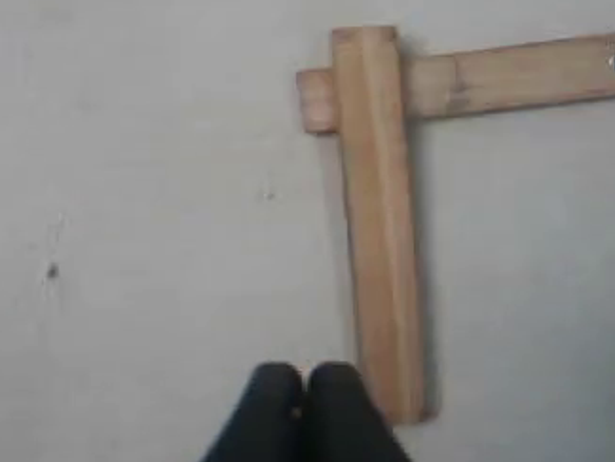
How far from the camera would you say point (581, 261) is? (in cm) 27.0 cm
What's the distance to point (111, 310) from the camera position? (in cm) 25.2 cm
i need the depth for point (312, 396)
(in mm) 106 mm
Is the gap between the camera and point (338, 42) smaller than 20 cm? nope
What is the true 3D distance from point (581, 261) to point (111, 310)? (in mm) 133 mm
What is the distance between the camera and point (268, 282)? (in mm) 258 mm
